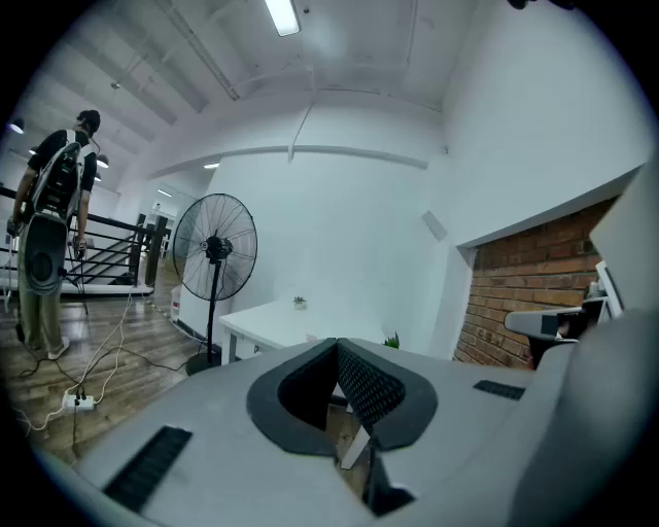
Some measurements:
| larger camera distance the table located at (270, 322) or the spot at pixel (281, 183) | the spot at pixel (281, 183) |
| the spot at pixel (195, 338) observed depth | 48 inches |
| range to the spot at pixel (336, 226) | 45 inches |
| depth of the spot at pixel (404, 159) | 42 inches |
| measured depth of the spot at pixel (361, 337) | 31 inches |
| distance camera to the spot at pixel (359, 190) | 44 inches |
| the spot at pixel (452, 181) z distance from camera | 35 inches |
